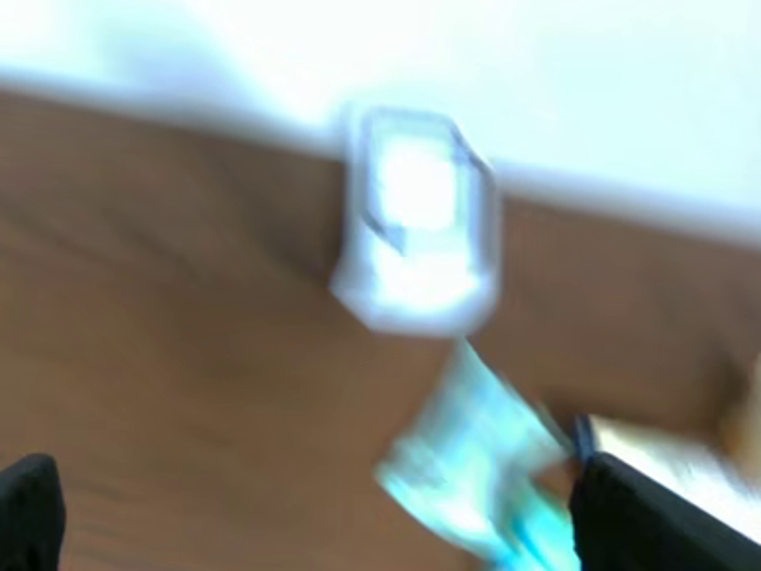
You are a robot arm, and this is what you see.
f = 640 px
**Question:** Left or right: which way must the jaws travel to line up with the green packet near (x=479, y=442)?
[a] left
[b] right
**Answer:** b

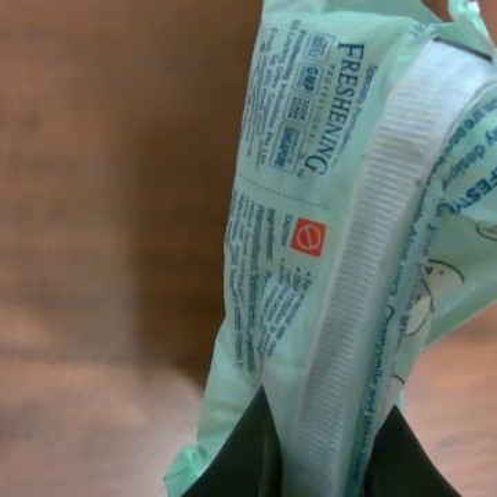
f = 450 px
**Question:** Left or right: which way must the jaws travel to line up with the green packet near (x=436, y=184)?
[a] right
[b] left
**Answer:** a

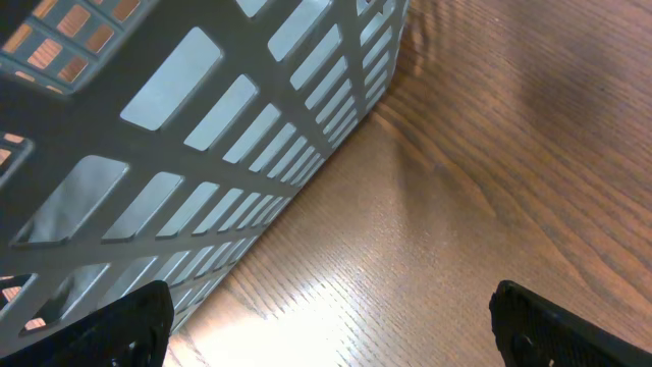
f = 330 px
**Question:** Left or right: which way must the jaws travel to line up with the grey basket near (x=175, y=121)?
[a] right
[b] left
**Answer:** b

